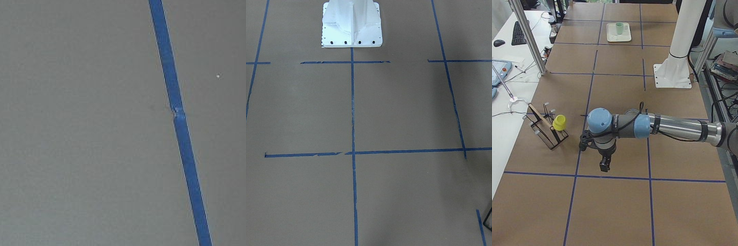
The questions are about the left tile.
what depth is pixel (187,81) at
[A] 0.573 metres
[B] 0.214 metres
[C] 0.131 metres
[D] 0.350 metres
D
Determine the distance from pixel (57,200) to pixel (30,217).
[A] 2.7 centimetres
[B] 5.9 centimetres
A
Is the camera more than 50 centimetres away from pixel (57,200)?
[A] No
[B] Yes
A
